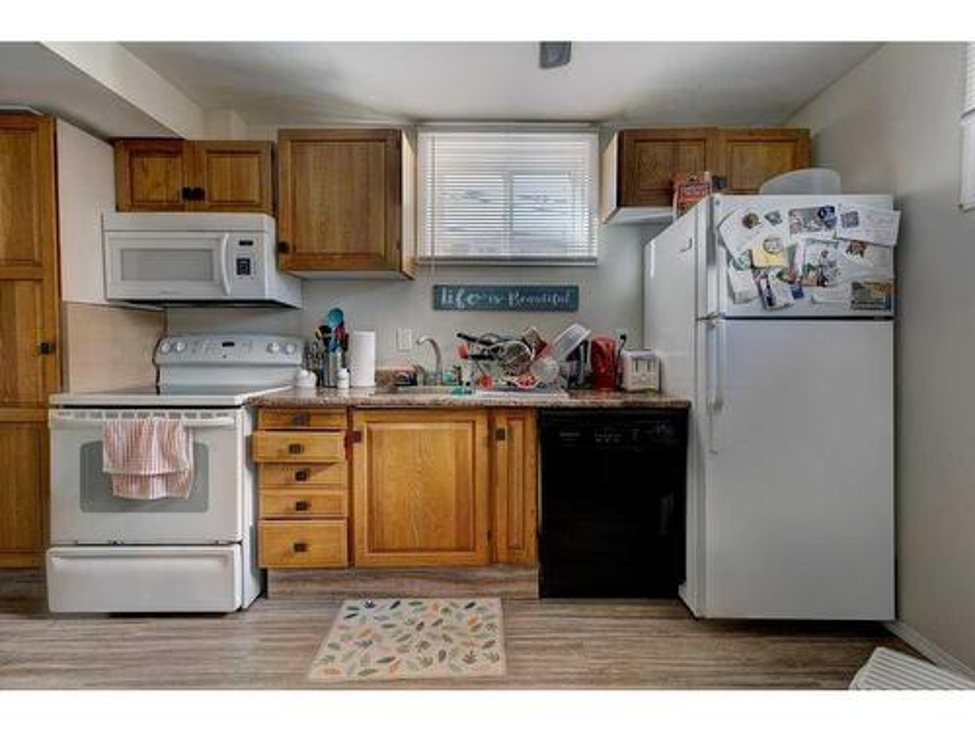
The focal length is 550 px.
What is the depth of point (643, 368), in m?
2.572
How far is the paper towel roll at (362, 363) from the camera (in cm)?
279.9
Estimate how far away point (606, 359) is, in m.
2.843
